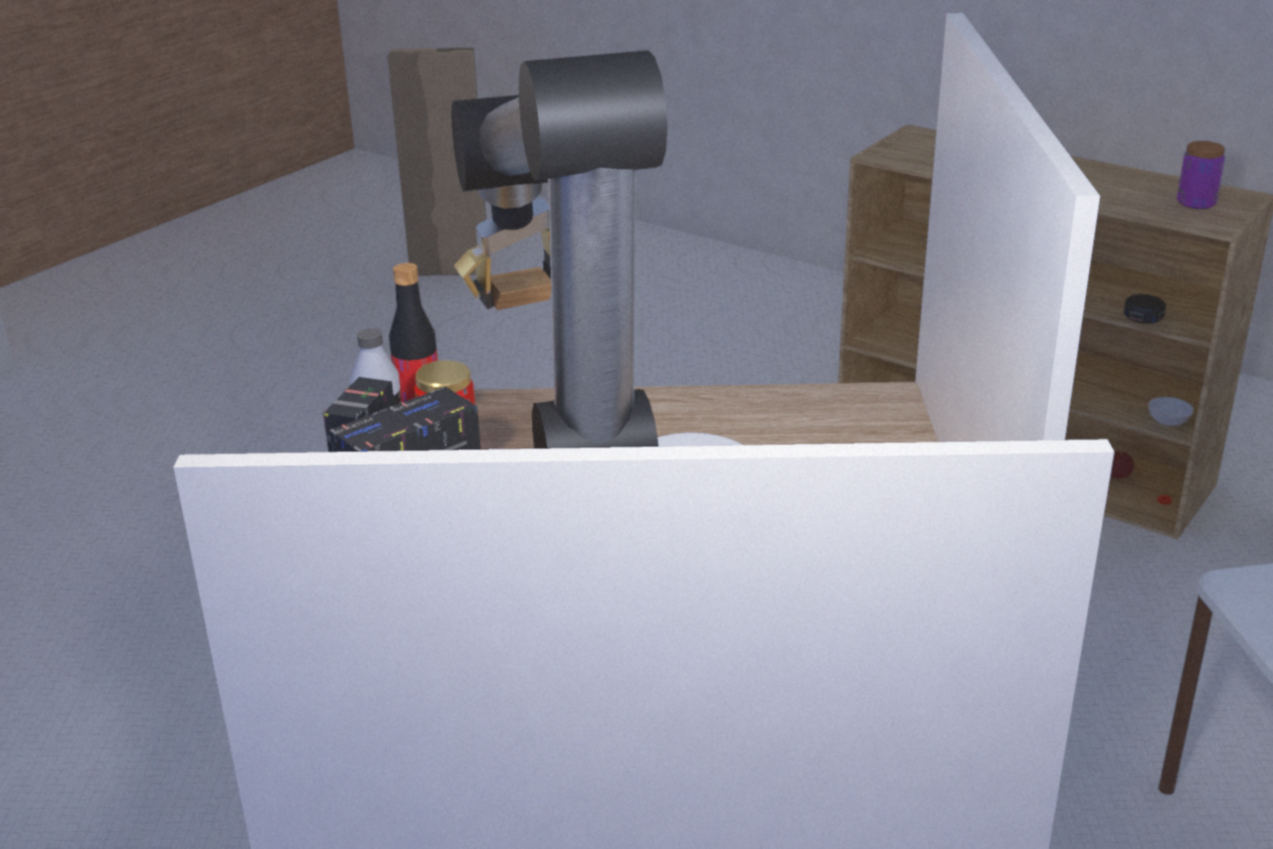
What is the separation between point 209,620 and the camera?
53.23 inches

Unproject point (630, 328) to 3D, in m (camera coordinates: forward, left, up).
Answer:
(1.471, 0.006, 0.095)

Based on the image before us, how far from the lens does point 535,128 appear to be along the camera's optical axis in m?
1.32

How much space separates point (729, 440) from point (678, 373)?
2.19m

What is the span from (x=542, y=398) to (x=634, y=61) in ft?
2.59

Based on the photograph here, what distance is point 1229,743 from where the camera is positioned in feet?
9.07

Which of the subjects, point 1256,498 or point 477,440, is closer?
point 477,440

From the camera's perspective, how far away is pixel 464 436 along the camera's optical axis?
165.0 centimetres

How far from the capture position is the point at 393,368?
182.8 cm

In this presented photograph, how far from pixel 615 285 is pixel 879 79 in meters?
3.09

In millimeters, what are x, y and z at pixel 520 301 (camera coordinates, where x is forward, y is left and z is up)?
(1972, 154, 163)

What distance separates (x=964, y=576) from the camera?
1.33m

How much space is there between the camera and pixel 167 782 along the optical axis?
2725mm

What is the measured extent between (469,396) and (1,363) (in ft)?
9.01

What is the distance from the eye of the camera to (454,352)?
422.1 cm

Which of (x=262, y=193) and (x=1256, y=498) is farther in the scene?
(x=262, y=193)

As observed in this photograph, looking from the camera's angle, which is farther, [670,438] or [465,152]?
[670,438]

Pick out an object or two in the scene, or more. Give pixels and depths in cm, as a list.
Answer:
- block [520, 287]: 196.1 cm
